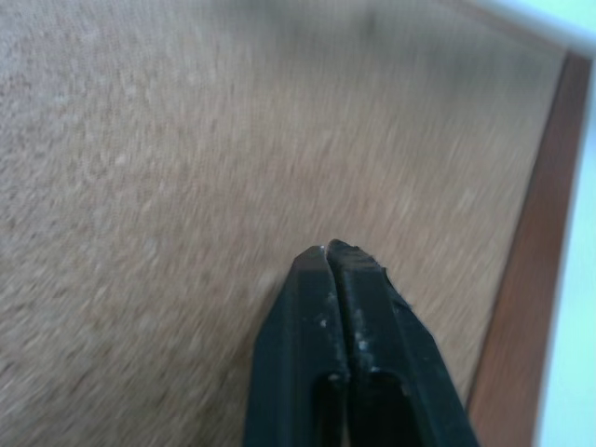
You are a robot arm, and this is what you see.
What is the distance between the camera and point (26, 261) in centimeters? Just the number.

9.4

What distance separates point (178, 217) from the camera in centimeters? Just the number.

10.9

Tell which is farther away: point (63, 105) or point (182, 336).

point (63, 105)

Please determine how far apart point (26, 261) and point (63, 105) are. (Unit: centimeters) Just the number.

6.1

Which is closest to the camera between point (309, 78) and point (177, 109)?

point (177, 109)

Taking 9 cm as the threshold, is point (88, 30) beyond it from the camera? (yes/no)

yes

